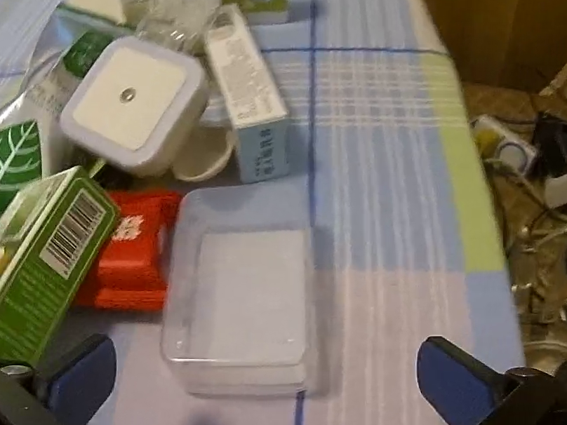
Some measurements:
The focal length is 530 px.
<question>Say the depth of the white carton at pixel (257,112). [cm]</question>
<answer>approximately 24.9cm</answer>
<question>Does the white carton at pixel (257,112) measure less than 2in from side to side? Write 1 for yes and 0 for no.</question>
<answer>1</answer>
